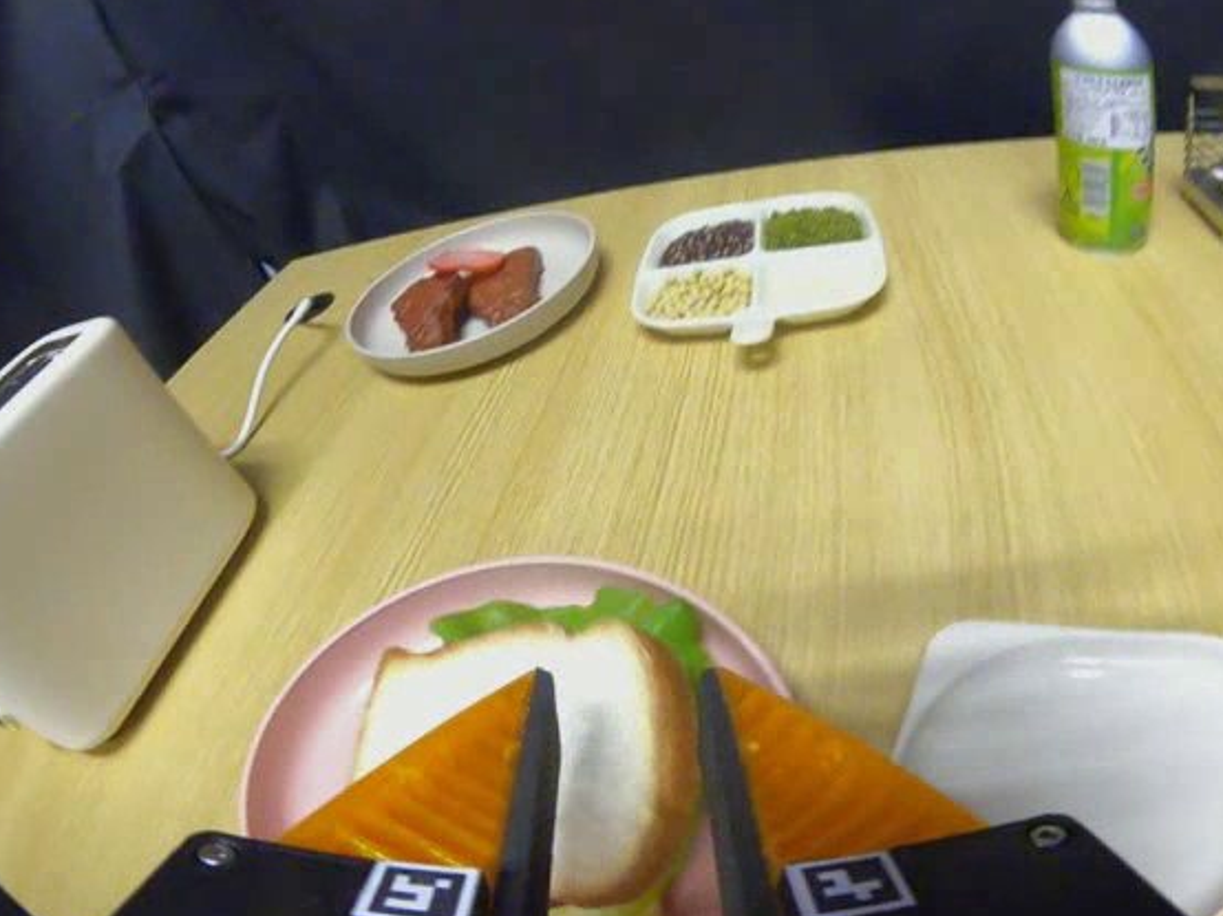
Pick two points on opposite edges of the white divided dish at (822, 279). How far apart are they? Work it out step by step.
Real size ≈ 16.5 cm
Edges: (633, 294), (885, 248)
Apparent size = √((885 - 633)² + (294 - 248)²) = 256 px
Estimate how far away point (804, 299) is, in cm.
40.2
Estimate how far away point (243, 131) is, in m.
0.881
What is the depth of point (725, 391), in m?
0.379
